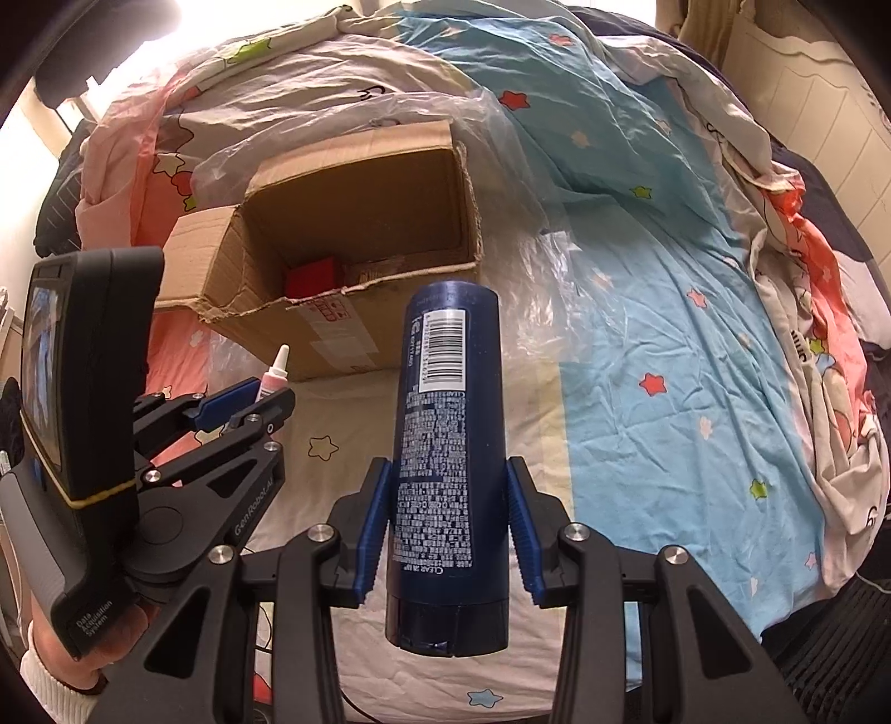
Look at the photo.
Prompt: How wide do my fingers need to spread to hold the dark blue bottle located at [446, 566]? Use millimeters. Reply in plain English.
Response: To fit around the dark blue bottle located at [446, 566], the fingers should spread 35 millimeters.

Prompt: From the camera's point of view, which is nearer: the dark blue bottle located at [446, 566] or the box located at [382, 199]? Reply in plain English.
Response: Between the dark blue bottle located at [446, 566] and the box located at [382, 199], the lens is nearest to the dark blue bottle.

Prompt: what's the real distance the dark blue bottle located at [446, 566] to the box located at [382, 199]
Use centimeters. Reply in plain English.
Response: In the real scene, the dark blue bottle located at [446, 566] and the box located at [382, 199] are separated by 35.0 centimeters, point to point.

